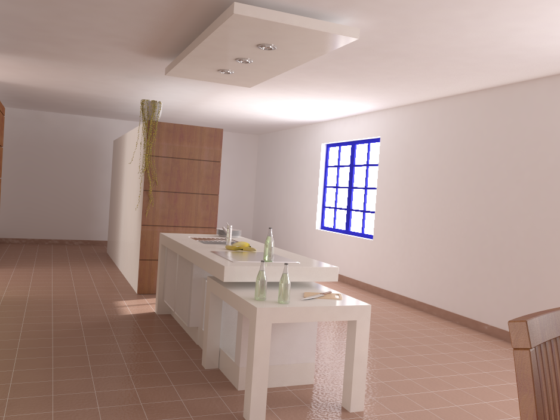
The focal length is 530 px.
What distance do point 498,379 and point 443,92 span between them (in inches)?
125

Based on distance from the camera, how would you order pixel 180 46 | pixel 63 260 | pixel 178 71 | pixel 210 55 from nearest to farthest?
pixel 210 55
pixel 180 46
pixel 178 71
pixel 63 260

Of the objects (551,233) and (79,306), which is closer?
(551,233)

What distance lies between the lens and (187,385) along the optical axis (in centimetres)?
342

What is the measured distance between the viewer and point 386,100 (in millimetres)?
6536

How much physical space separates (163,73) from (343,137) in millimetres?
3331

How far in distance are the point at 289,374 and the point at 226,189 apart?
807cm

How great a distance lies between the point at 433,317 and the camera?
5963mm

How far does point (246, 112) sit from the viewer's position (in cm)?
831

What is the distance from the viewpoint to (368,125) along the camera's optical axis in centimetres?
756

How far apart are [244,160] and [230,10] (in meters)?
8.18

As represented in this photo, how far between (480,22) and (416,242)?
133 inches

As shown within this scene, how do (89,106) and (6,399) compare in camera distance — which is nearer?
(6,399)

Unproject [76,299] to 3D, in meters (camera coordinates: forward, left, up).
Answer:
(5.60, 2.17, -0.95)

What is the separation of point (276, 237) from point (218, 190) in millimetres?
4150

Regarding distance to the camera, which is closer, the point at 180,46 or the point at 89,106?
the point at 180,46

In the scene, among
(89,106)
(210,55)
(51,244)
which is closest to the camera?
(210,55)

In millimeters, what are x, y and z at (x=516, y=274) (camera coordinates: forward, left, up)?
(5071, -2251, -613)

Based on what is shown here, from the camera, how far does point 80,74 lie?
20.2 ft

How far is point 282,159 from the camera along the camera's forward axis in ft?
33.9

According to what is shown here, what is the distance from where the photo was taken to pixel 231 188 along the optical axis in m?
11.4

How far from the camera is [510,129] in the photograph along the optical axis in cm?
522

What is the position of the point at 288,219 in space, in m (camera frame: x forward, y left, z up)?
(9.91, -0.16, -0.18)
